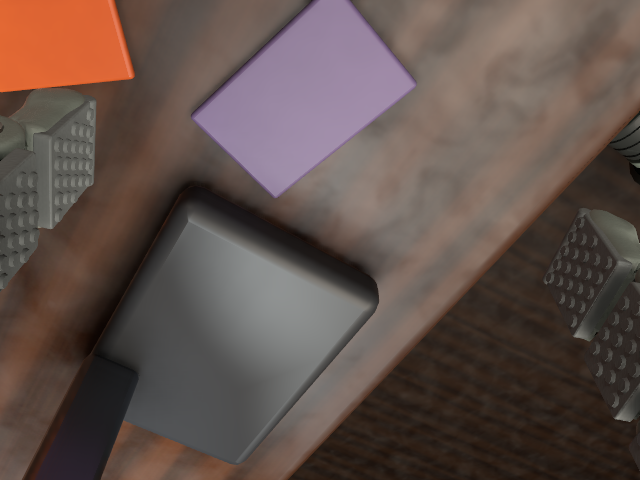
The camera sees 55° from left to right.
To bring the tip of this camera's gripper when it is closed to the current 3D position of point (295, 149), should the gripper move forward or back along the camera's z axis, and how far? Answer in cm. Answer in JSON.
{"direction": "forward", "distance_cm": 17.4}

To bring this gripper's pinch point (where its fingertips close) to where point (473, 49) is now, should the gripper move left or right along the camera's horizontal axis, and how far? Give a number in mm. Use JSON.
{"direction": "right", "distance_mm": 71}

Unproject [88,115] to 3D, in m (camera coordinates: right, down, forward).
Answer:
(-0.051, -0.028, 0.135)

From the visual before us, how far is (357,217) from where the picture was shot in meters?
0.35

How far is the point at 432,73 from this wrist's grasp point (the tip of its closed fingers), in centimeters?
17.9

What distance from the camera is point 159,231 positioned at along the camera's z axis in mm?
341

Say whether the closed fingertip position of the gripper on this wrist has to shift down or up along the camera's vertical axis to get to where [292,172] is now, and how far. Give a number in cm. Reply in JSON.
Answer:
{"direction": "up", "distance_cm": 2.5}

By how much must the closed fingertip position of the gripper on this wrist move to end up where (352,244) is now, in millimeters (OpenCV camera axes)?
(15, 14, 211)

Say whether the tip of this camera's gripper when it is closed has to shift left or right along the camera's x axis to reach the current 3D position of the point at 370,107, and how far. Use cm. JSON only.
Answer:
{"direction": "right", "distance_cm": 2.2}

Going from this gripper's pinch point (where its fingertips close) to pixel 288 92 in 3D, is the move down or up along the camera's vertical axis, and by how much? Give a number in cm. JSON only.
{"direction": "up", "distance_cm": 6.3}

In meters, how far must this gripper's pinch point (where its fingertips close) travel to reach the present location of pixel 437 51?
0.18

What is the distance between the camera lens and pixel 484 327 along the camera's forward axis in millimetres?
1398

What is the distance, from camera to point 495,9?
0.29 metres

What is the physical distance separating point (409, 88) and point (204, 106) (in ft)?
0.34

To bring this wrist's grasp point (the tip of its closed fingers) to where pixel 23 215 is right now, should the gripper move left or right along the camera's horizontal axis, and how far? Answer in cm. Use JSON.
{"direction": "left", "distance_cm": 5.8}

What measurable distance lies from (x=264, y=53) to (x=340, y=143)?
6.0 cm

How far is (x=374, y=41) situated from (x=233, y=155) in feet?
0.31

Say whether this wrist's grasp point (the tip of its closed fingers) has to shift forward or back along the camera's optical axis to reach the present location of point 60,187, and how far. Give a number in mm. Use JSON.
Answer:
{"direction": "back", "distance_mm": 21}

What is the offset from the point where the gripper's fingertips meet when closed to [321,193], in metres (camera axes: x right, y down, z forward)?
(-0.003, -0.015, 0.194)

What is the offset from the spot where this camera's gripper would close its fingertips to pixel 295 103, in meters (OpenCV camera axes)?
(-0.016, -0.058, 0.161)
